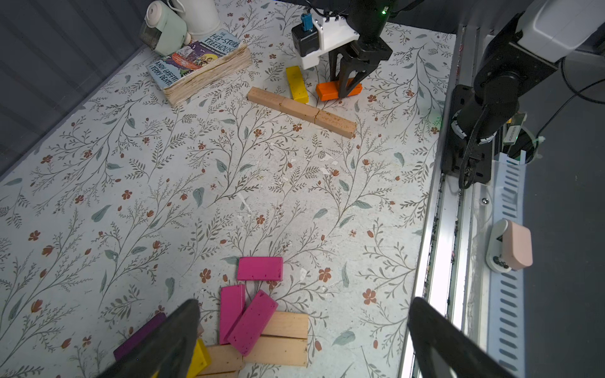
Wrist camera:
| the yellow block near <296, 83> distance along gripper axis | 0.411 meters |
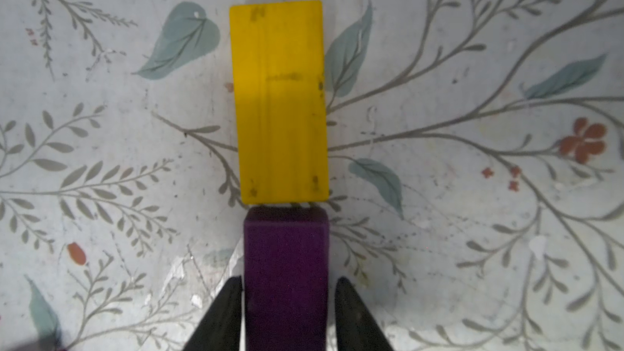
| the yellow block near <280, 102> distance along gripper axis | 0.018 meters |
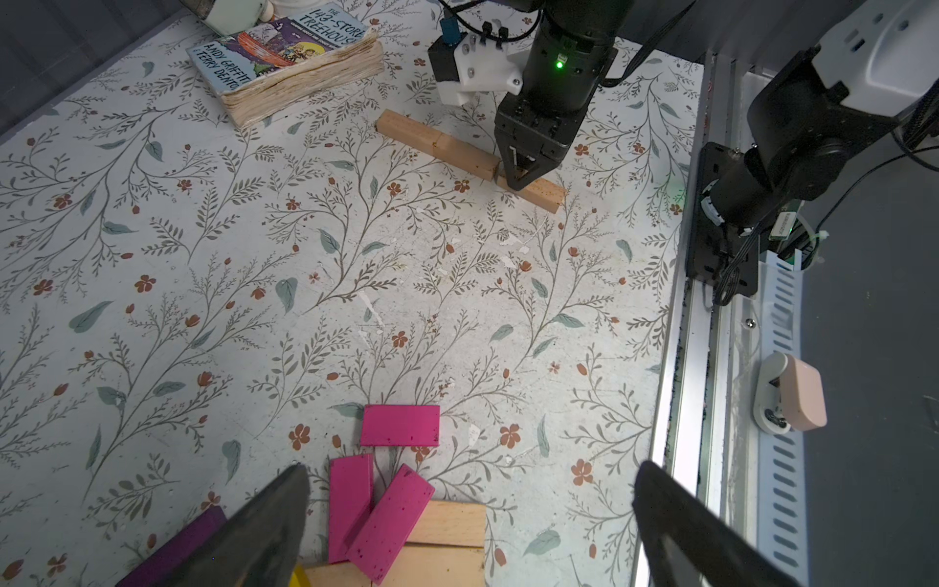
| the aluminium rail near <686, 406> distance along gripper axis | 0.158 meters |
